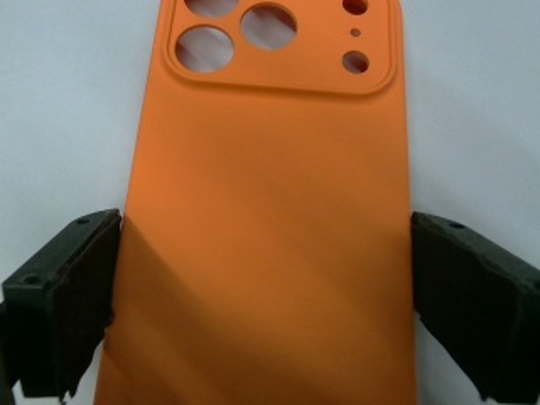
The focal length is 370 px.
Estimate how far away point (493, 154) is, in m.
0.111
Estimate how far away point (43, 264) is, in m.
0.064
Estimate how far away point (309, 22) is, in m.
0.097
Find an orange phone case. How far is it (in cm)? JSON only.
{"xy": [264, 292], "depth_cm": 8.0}
